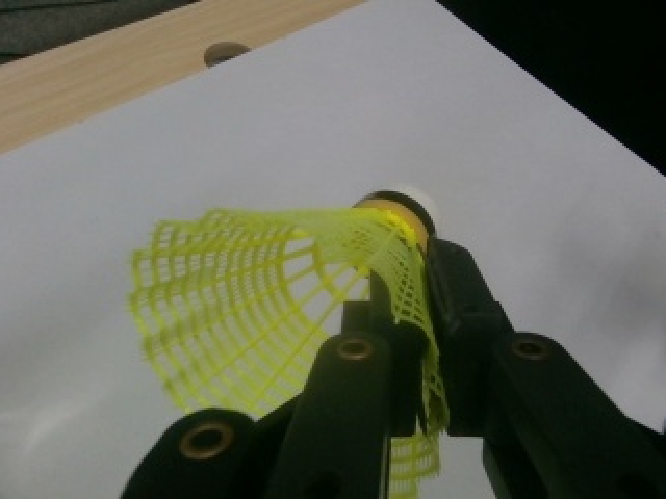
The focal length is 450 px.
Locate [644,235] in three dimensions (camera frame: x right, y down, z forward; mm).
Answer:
(292, -13, 397)

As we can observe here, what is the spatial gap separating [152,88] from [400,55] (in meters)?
0.240

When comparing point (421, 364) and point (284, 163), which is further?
point (284, 163)

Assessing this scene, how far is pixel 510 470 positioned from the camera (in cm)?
6.7

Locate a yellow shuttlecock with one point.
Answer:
[275,302]

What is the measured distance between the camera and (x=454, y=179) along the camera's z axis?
393 millimetres

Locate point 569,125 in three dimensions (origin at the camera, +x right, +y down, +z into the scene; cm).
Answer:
(24.8, -13.0, 45.2)

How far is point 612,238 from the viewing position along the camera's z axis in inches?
15.36

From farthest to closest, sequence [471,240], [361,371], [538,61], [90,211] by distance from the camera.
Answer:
1. [538,61]
2. [471,240]
3. [90,211]
4. [361,371]

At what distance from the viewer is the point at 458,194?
15.15 inches

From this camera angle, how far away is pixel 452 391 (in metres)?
0.077

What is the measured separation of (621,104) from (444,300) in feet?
2.065

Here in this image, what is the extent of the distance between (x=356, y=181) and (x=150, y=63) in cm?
22.3

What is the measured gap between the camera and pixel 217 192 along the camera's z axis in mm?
346

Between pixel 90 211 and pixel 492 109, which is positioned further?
pixel 492 109

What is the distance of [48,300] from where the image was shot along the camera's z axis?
289 millimetres

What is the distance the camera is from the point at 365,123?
407mm

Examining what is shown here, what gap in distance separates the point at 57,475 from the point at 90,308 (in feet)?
0.303
